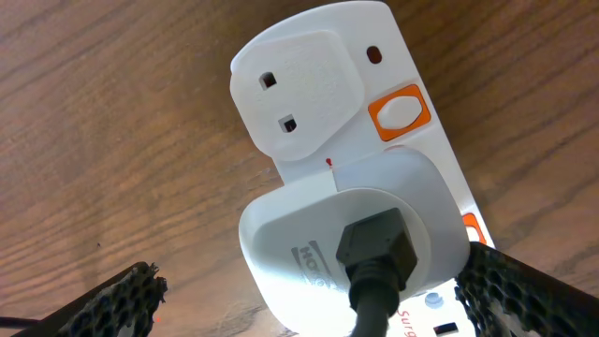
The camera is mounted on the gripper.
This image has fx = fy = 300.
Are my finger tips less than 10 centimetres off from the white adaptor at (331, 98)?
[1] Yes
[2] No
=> 1
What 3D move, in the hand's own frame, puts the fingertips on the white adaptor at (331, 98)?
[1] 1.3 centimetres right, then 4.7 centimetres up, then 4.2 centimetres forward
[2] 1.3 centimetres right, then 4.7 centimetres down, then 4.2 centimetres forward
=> 1
